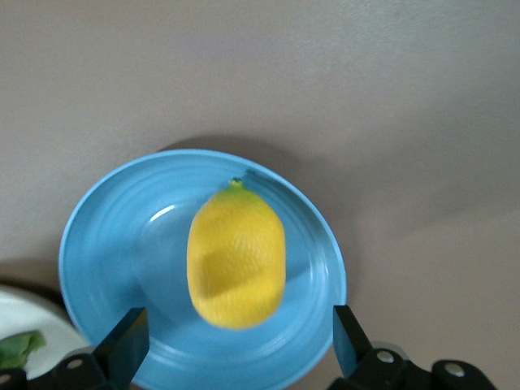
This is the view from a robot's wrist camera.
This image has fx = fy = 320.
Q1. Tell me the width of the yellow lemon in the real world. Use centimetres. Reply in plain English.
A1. Around 5.9 centimeters across.

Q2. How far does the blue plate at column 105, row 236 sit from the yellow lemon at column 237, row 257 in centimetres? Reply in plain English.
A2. That's roughly 11.4 centimeters.

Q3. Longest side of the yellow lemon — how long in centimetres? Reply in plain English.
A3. It's 9.1 centimeters long.

